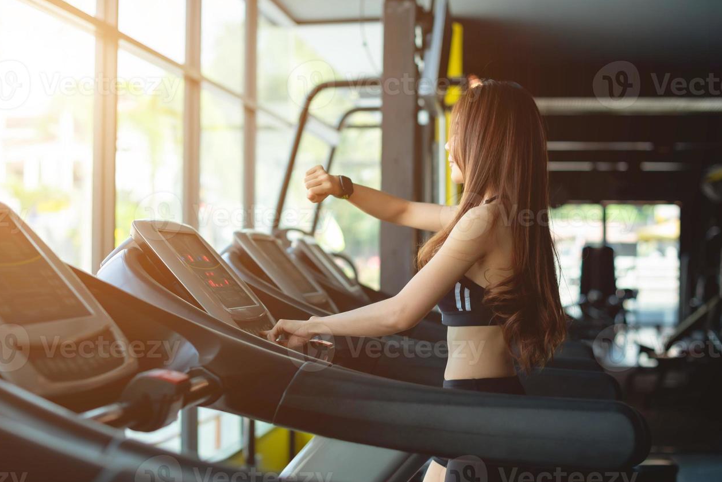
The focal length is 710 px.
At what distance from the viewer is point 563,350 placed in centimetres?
270

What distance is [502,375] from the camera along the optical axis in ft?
5.09

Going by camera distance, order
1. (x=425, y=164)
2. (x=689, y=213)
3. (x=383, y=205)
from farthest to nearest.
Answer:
(x=689, y=213) > (x=425, y=164) > (x=383, y=205)

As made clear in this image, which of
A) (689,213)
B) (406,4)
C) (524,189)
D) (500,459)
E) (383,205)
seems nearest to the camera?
(500,459)

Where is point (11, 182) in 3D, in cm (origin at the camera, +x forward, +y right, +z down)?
(295, -146, -24)

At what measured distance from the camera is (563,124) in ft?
31.1

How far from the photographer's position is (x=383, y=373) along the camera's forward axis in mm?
1897

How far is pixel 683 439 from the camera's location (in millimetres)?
5225

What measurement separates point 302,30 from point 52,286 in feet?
19.7

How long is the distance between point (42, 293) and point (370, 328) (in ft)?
2.02

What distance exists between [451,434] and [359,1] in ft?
17.5

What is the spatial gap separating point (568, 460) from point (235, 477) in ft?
1.65

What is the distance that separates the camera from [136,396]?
0.89m

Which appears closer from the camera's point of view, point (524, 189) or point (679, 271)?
point (524, 189)

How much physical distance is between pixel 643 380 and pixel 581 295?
148cm

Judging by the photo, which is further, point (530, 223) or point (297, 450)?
point (297, 450)

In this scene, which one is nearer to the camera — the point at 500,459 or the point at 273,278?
the point at 500,459

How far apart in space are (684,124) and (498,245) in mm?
8768

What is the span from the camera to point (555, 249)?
5.35 feet

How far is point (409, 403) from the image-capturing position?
105 centimetres

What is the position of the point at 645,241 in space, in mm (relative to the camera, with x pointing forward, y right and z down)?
(11099, 4409, 8)

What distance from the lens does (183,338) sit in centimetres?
120

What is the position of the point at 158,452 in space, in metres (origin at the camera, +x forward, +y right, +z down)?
(0.70, -0.20, 0.21)
